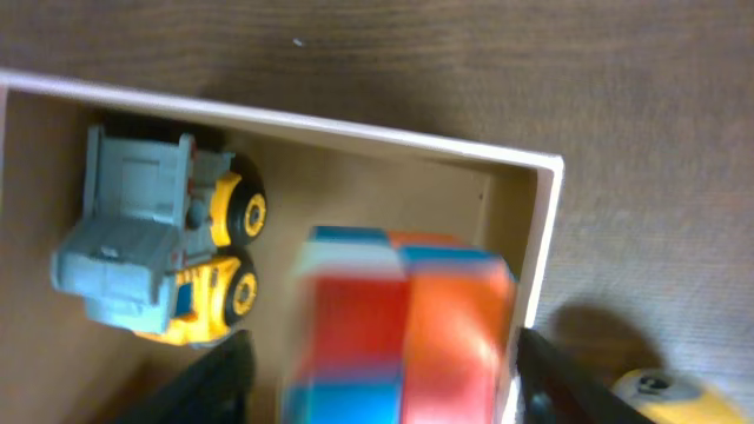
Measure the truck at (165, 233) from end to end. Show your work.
Real size ≈ 8.5 cm
Edge pixels: (137, 334), (193, 137)
Size in the image = sqrt((193 - 137)^2 + (334 - 137)^2) = 205 px
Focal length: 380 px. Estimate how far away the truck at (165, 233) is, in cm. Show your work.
Depth = focal length * real size / size in the image = 380 * 8.5 / 205 = 15.8 cm
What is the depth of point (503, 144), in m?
0.199
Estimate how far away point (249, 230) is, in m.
0.199
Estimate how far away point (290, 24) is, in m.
0.210
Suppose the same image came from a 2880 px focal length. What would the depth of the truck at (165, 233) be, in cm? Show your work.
Depth = focal length * real size / size in the image = 2880 * 8.5 / 205 = 119.4 cm
